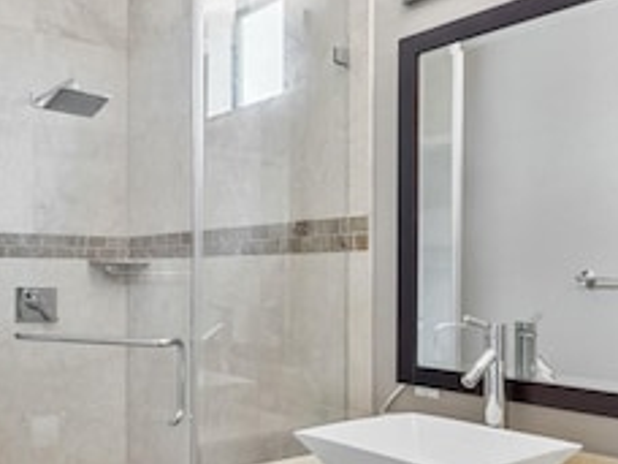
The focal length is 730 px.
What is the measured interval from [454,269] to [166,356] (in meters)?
0.87

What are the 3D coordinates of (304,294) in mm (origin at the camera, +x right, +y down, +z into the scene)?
(-30, 192, 2217)

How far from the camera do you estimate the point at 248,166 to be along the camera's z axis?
2182 mm

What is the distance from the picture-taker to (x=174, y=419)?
2168mm

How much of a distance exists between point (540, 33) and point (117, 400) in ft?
5.69

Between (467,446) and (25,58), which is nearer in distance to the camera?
(467,446)

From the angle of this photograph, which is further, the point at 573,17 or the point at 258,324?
the point at 258,324

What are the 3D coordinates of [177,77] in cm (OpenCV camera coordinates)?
(-41, -46, 218)

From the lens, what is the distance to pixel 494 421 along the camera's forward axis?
5.74ft

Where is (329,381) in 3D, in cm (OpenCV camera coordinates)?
(4, 44, 217)

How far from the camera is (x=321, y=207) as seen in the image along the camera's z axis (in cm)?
225

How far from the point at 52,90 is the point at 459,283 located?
1452 millimetres

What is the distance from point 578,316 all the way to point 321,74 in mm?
991

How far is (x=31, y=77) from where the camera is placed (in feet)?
7.63

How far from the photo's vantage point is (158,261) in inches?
89.6

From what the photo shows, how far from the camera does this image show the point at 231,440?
2067 mm

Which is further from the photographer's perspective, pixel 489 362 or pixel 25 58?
pixel 25 58

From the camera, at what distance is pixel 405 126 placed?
2.08m

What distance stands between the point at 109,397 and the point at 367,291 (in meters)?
1.04

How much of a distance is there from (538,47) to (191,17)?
0.90 m

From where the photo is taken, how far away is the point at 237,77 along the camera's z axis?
2184 millimetres
